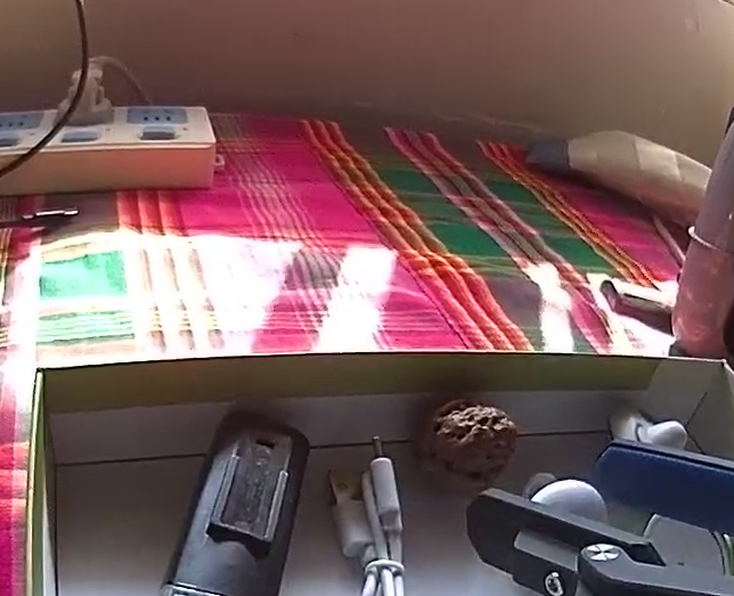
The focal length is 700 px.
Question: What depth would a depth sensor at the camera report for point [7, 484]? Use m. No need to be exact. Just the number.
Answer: 0.17

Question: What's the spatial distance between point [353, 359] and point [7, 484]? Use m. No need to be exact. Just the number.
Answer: 0.10

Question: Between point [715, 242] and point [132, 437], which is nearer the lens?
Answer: point [132, 437]

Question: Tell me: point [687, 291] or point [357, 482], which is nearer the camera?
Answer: point [357, 482]

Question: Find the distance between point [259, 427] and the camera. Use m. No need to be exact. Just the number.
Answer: 0.18

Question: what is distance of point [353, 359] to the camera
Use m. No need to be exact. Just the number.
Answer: 0.19

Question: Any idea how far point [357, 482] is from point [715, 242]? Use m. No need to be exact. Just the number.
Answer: 0.21

